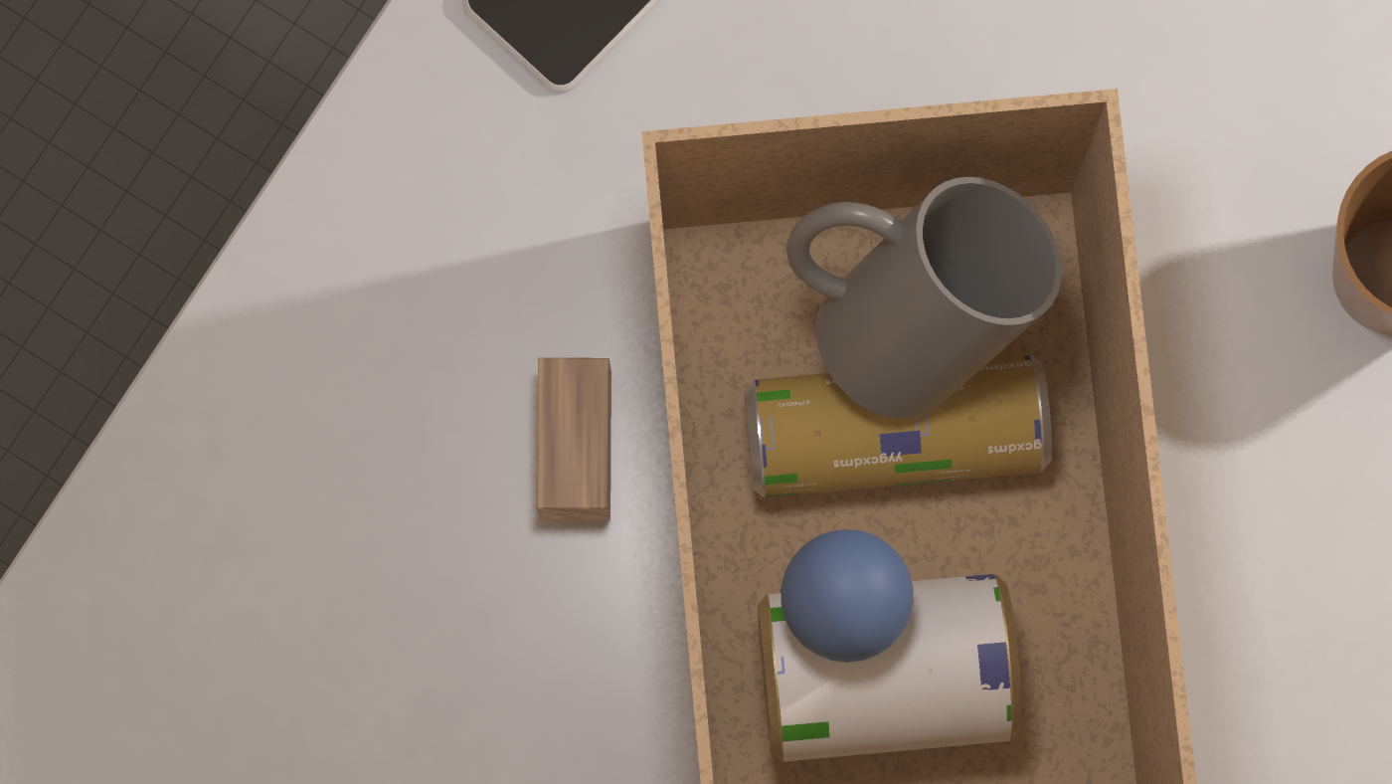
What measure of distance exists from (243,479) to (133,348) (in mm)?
725

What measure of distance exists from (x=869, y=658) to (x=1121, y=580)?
14.0 centimetres

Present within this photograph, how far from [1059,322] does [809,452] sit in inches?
5.65

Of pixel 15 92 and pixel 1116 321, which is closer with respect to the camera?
pixel 1116 321

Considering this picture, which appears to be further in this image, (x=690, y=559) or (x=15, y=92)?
(x=15, y=92)

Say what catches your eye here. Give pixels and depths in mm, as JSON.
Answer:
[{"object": "ball", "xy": [846, 595], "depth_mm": 1578}, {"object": "block", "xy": [574, 438], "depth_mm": 1685}]

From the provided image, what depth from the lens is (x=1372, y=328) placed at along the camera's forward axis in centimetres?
171.8

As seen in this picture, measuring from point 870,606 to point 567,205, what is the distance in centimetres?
27.3

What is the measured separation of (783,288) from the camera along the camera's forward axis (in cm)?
172.9

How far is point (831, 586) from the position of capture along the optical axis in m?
1.580

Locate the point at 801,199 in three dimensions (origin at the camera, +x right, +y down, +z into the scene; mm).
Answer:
(48, -87, 1699)

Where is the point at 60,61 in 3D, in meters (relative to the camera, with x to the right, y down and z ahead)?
(-0.416, -0.216, 2.457)

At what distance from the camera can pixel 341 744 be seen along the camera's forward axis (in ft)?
5.568

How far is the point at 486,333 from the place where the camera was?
1.730 meters

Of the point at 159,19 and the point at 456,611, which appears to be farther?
the point at 159,19

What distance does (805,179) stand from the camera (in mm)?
1661

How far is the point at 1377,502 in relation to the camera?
1.712m

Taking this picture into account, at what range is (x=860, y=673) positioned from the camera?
1.624 m
